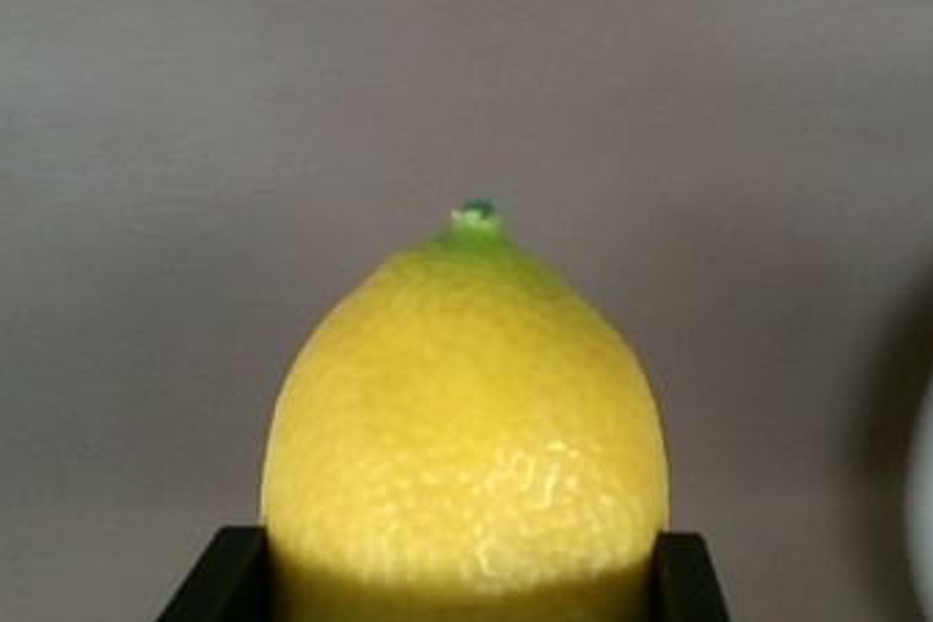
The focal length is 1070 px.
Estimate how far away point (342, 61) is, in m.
0.31
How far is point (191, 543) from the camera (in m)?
0.33
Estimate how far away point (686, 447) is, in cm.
32.5
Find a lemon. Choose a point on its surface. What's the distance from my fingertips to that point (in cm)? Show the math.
Where the fingertips would meet: pixel (459, 613), depth ≈ 16.4 cm
Lemon: pixel (466, 494), depth ≈ 13.2 cm
Forward = object depth - fingertip depth = 13.2 - 16.4 = -3.2 cm
Right of the fingertips ≈ 0.3 cm
Down from the fingertips ≈ -2.7 cm
Total distance = sqrt(forward^2 + right^2 + down^2) = sqrt((-3.2)^2 + 0.3^2 + (-2.7)^2) = 4.2 cm
